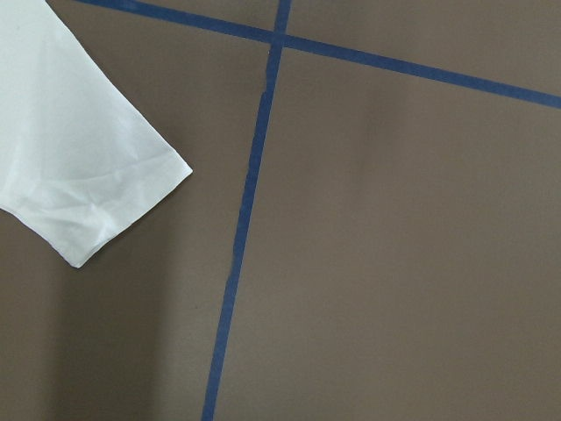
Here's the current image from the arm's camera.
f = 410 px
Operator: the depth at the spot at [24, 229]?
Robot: 32.8 cm
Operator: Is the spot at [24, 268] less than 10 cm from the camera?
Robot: No
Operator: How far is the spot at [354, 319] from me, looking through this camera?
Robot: 35.9 cm
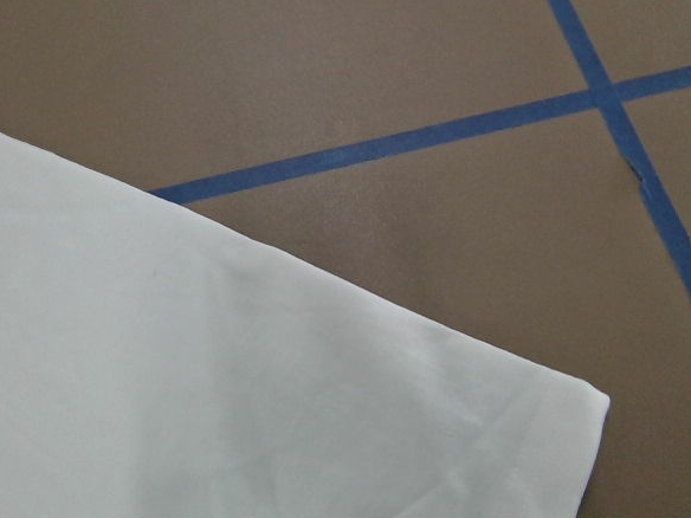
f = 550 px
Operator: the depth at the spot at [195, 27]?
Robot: 26.8 cm
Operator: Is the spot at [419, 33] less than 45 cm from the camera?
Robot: Yes
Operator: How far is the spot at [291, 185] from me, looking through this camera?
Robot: 23.1 cm
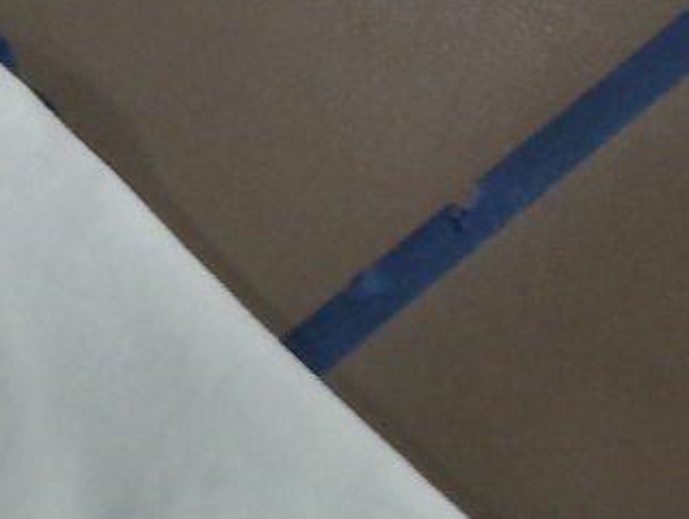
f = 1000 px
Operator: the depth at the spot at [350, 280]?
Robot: 18.1 cm
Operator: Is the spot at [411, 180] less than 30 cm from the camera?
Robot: Yes
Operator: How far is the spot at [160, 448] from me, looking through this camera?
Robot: 18.0 cm
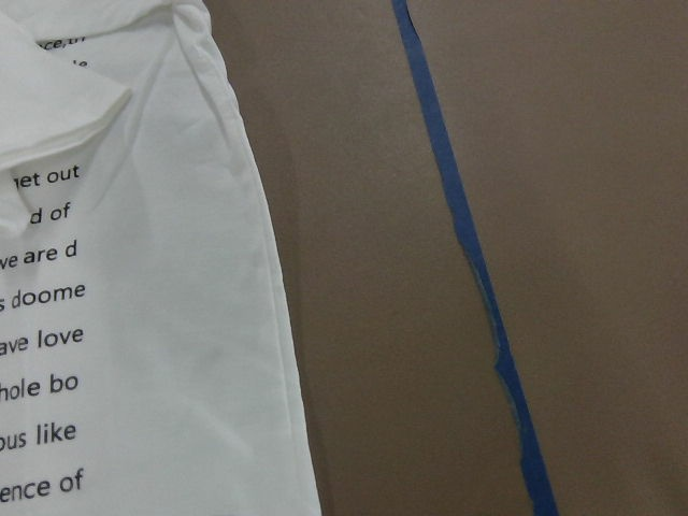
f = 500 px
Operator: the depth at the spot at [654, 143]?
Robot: 25.0 cm
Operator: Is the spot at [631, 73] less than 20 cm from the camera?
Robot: No
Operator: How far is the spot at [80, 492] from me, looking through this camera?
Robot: 22.4 cm
